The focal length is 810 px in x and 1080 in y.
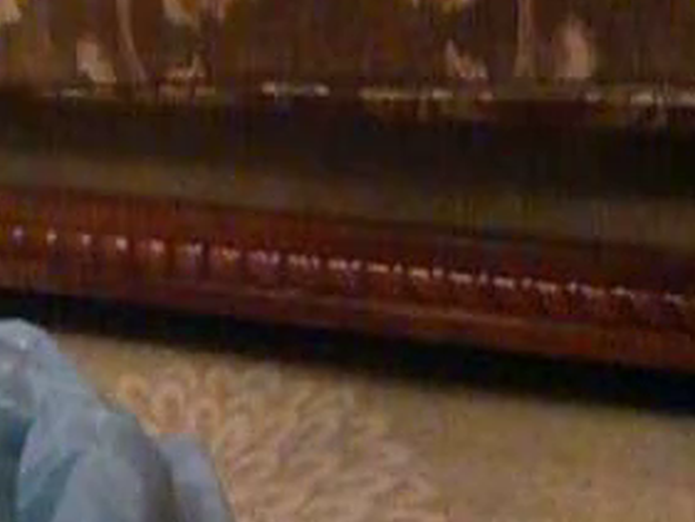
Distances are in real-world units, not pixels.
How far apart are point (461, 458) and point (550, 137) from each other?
0.244 m

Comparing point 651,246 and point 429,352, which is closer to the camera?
point 651,246

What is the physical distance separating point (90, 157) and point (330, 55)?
308 mm

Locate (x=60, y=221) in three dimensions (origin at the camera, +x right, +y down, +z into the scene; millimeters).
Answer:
(-302, -31, 834)

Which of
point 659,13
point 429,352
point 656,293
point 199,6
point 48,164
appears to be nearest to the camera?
point 659,13

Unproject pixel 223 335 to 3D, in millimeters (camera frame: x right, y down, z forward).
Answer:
(-148, 66, 950)

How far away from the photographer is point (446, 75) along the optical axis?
2.049 feet

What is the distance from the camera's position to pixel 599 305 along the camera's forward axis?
0.737 meters

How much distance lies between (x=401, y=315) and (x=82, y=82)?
1.092ft

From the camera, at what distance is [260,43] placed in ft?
2.134

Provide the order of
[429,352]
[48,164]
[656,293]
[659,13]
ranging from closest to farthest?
[659,13], [656,293], [48,164], [429,352]

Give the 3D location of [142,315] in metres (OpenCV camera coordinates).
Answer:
(-0.255, 0.051, 0.984)

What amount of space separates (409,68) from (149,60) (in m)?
0.219

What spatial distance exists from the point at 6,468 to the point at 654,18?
0.488 m

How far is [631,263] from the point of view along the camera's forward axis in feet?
2.397

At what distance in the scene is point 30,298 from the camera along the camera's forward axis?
3.218 feet

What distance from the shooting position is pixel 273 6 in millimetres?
642

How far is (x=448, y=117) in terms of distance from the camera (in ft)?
2.124

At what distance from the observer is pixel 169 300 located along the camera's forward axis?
82.8 cm

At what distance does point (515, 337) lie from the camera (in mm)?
757

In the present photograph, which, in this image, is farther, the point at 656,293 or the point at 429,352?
the point at 429,352

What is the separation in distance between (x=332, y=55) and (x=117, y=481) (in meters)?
0.422

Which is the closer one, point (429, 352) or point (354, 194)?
point (354, 194)
